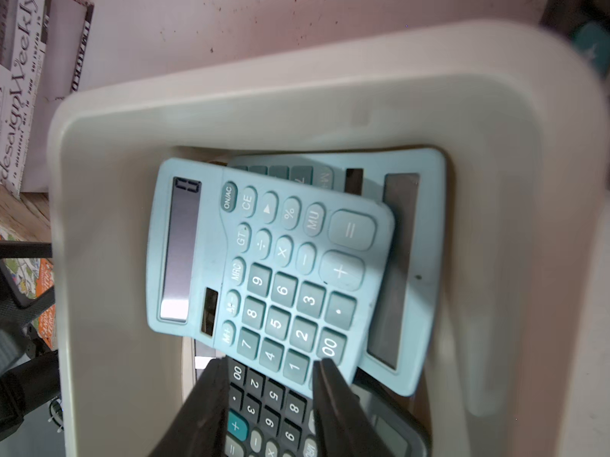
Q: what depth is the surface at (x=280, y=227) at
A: 153 millimetres, roughly.
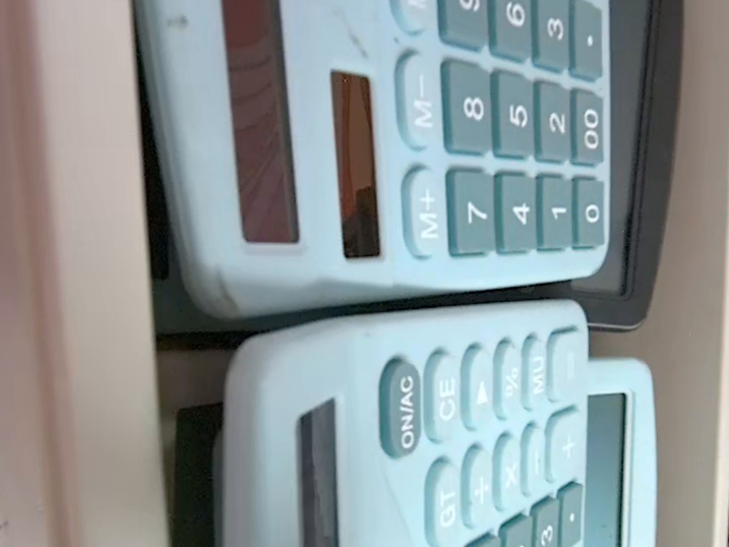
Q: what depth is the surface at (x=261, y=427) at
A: 101 millimetres, roughly.
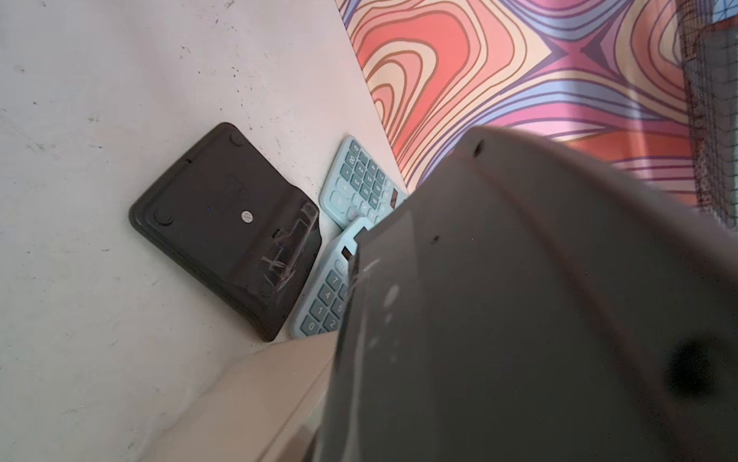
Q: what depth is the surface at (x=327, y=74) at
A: 467 millimetres, roughly.
